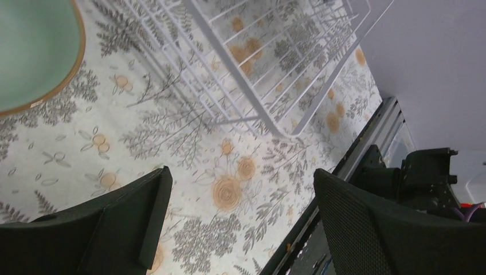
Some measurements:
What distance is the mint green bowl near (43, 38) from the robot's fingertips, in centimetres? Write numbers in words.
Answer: eighteen centimetres
